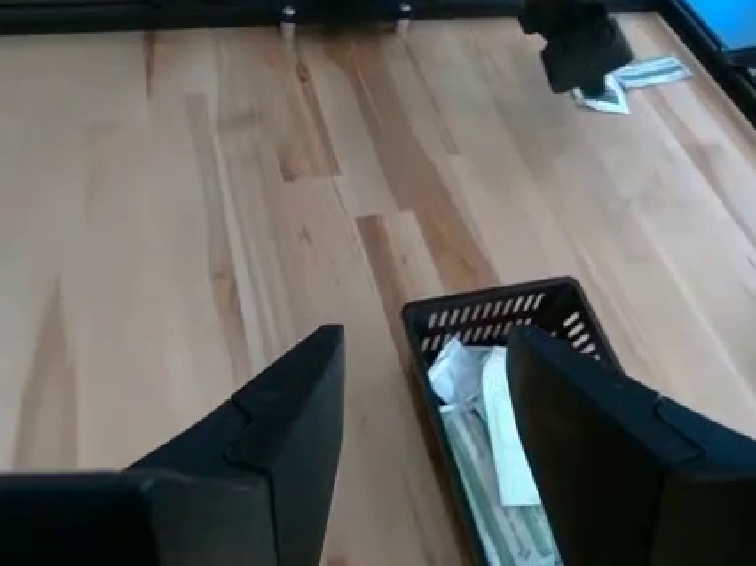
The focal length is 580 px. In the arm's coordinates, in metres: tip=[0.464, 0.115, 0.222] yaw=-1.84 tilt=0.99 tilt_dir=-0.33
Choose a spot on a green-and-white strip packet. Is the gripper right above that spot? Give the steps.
Green-and-white strip packet: at (513, 527)
Where the gripper would land: (359, 545)
Offset right in the picture ≈ 0.078 m
Offset up in the picture ≈ 0.007 m
Picture right, in the arm's axes = (cos(yaw), sin(yaw)) = (cos(-1.84), sin(-1.84)) = (-0.266, -0.964)
Picture up, in the arm's axes = (-sin(yaw), cos(yaw)) = (0.964, -0.266)
Move = offset right × picture right + offset up × picture up = 0.078 × (-0.266, -0.964) + 0.007 × (0.964, -0.266) = (-0.014, -0.077) m
New position = tip + move = (0.464, 0.115) + (-0.014, -0.077) = (0.450, 0.038) m
Length of the move = √((-0.014)² + (-0.077)²) = 0.078 m
Lined up (within 0.02 m)? 0.078 ≥ 0.02, so no
